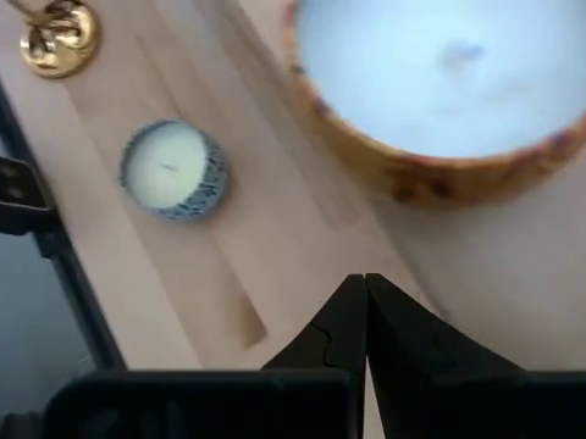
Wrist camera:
Would the blue-patterned candle seen at [173, 165] make it through a 15 centimeters-wide passage? (yes/no)
Answer:
Yes
Could you estimate how far the blue-patterned candle seen at [173, 165] is from the camera in cm? Leave out the unit.
Answer:
24.2
